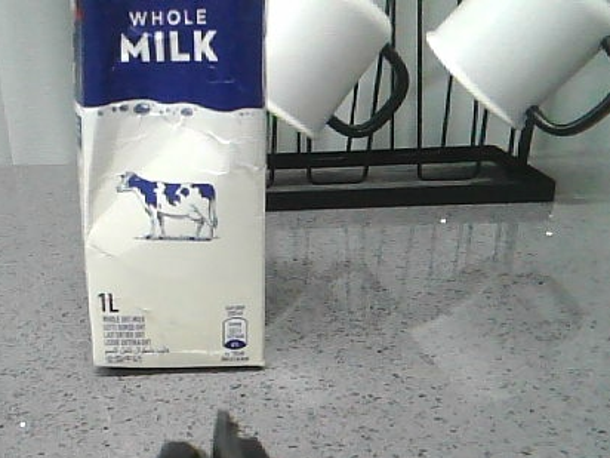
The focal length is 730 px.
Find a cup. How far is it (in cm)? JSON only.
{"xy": [510, 51], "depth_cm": 46.3}
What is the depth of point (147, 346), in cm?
31.2
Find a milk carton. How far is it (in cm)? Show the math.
Location: (171, 100)
Endpoints: (80, 184), (263, 182)
Span in pixels = sqrt((263 - 80)^2 + (184 - 182)^2) = 183 px
Actual span: about 7.1 cm
Depth = focal length * actual span / span in pixels = 730 * 7.1 / 183 = 28.3 cm
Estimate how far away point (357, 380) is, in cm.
31.0
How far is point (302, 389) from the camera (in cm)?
30.5
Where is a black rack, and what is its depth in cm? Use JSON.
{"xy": [418, 171], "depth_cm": 62.3}
